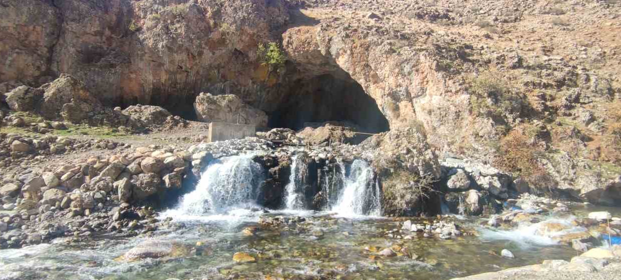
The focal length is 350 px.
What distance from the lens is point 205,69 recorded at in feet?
70.1

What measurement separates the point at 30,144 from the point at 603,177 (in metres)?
20.6

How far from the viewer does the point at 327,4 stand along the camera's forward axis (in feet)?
90.0

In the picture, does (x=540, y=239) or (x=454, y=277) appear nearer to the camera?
(x=454, y=277)

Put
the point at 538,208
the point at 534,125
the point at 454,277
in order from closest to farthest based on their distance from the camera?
the point at 454,277
the point at 538,208
the point at 534,125

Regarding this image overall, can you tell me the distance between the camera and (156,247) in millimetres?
7572

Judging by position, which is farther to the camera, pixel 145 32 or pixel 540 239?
pixel 145 32

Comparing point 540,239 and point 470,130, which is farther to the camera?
point 470,130

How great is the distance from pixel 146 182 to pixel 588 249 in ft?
38.3

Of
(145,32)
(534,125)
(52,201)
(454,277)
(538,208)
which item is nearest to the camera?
(454,277)

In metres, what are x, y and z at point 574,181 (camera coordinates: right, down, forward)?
(9.37, 1.46, 13.02)

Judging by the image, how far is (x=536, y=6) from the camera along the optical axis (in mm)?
24231

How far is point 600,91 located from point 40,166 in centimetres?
2222

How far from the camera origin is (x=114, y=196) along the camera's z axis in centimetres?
1036

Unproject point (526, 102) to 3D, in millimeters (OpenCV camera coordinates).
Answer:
(9502, -1645, 15958)

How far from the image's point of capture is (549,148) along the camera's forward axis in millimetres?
14112

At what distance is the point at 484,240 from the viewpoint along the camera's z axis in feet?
29.9

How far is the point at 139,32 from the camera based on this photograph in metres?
20.6

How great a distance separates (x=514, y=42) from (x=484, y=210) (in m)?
13.3

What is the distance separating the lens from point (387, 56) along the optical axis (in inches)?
716

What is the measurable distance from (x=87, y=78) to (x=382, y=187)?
57.7 ft

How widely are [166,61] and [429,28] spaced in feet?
54.0

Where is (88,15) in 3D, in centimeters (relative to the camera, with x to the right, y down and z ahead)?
(-1271, -712, 1954)
